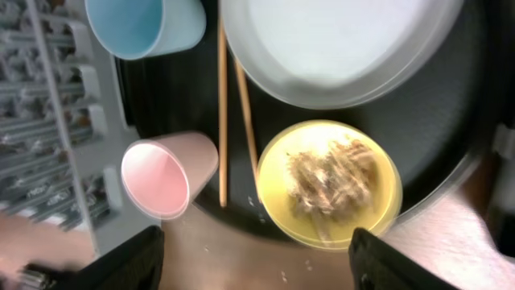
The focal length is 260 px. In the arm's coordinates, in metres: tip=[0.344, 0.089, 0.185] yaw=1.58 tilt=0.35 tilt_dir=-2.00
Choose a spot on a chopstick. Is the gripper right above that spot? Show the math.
Chopstick: at (222, 48)
Where the gripper would land: (312, 133)
Error right in the picture ≈ -0.099 m
Error up in the picture ≈ 0.079 m
Picture right, in the arm's axes = (cos(yaw), sin(yaw)) = (cos(1.58), sin(1.58)) = (-0.009, 1.000)
Picture up, in the arm's axes = (-sin(yaw), cos(yaw)) = (-1.000, -0.009)
Move = error right · picture right + error up · picture up = -0.099 · (-0.009, 1.000) + 0.079 · (-1.000, -0.009) = (-0.078, -0.100) m
Goal = tip + move = (0.344, 0.089) + (-0.078, -0.100) = (0.266, -0.011) m
Length of the move = √((-0.078)² + (-0.100)²) = 0.127 m
Lined up (within 0.02 m)? 0.127 ≥ 0.02, so no
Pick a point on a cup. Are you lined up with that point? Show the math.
Cup: at (142, 28)
Where the gripper would land: (312, 133)
Error right in the picture ≈ -0.156 m
Error up in the picture ≈ 0.094 m
Picture right, in the arm's axes = (cos(yaw), sin(yaw)) = (cos(1.58), sin(1.58)) = (-0.009, 1.000)
Picture up, in the arm's axes = (-sin(yaw), cos(yaw)) = (-1.000, -0.009)
Move = error right · picture right + error up · picture up = -0.156 · (-0.009, 1.000) + 0.094 · (-1.000, -0.009) = (-0.093, -0.157) m
Goal = tip + move = (0.344, 0.089) + (-0.093, -0.157) = (0.251, -0.068) m
Length of the move = √((-0.093)² + (-0.157)²) = 0.182 m
Lined up (within 0.02 m)? 0.182 ≥ 0.02, so no
